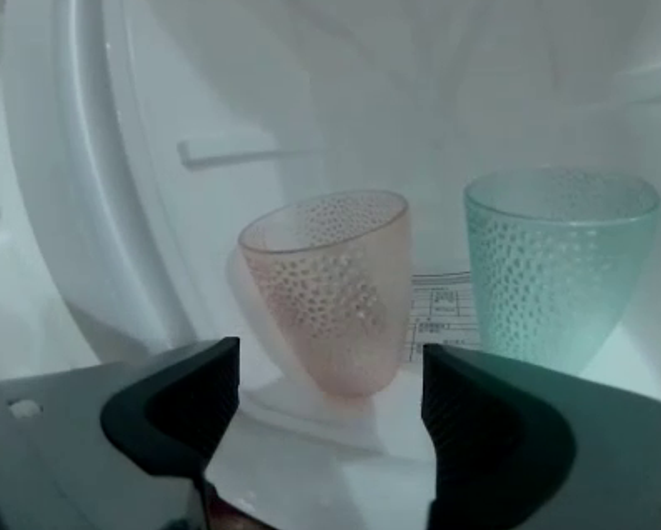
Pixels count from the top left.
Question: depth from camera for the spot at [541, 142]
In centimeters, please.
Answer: Roughly 14.0 cm.

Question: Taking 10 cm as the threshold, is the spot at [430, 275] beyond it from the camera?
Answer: Yes.

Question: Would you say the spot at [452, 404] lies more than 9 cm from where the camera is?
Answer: No.

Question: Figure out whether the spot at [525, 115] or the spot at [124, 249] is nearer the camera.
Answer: The spot at [124, 249].

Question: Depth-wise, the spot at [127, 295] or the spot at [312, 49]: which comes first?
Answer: The spot at [127, 295].

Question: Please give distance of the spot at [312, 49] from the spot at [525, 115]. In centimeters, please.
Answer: Roughly 18.5 cm.

